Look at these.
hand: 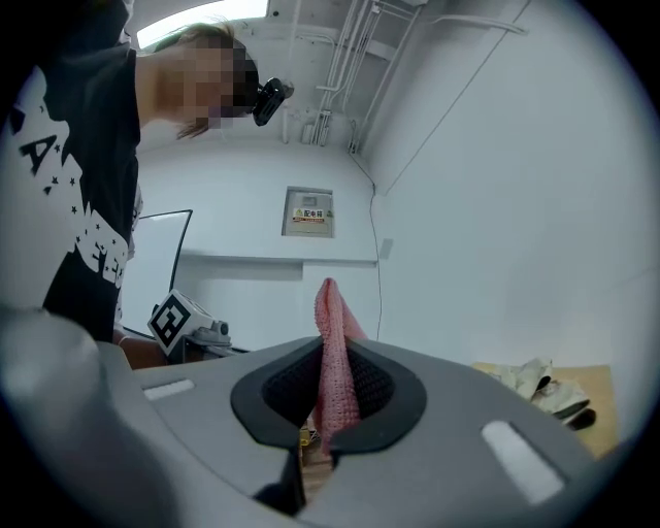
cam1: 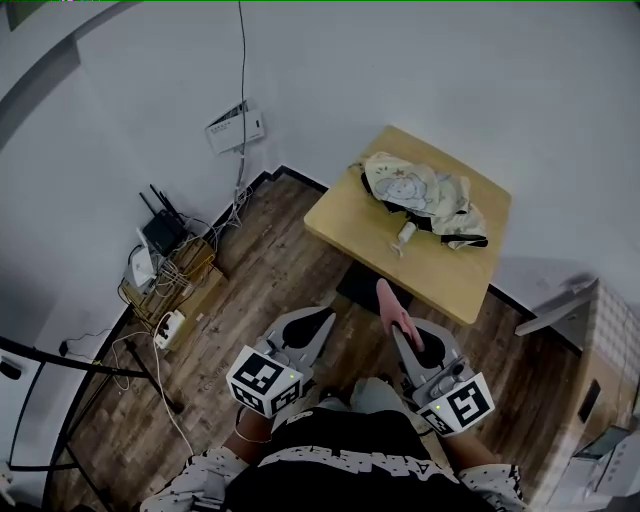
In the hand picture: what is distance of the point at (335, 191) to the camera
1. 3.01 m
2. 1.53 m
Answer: 2.
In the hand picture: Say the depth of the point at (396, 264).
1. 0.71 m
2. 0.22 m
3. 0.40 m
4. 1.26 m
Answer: 4.
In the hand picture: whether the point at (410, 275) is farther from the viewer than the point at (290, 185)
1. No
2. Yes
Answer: 1.
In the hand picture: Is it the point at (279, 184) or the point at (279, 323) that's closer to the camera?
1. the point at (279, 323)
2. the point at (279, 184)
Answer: 1.
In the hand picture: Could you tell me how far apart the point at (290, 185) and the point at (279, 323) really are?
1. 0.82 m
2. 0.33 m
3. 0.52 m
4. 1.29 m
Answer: 4.
